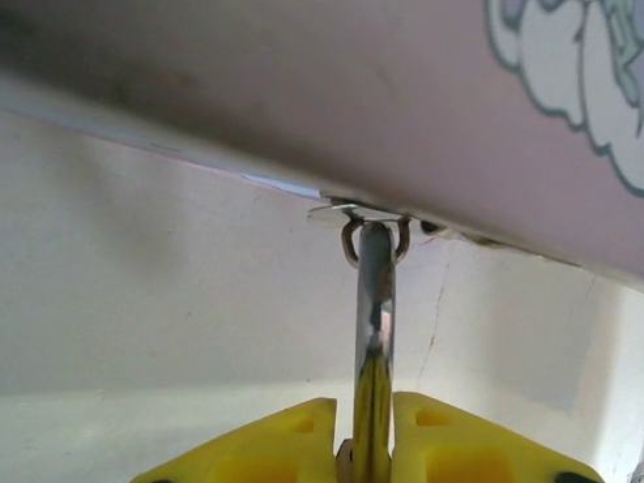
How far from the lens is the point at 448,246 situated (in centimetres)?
16.2

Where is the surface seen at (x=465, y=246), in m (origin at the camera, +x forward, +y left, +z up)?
(0.168, -0.048, -0.002)

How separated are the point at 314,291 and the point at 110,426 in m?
0.052

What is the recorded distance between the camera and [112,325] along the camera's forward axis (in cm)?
9.6

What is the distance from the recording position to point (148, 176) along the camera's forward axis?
3.73 inches

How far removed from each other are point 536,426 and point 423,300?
127mm

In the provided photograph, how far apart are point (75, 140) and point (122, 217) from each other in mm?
15

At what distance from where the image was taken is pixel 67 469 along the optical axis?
96mm

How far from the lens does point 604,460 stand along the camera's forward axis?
32.3cm

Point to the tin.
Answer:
(328, 48)

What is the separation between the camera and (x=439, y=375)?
0.172 metres

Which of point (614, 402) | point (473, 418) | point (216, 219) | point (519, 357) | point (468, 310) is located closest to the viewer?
point (473, 418)

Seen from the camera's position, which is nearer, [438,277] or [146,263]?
[146,263]

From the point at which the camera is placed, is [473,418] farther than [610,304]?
No

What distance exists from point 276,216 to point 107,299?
3.9cm

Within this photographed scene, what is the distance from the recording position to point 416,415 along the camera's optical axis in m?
0.081

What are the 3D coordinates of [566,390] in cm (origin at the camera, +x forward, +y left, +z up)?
(25.6, -12.5, -7.7)

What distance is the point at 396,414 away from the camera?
0.082 metres
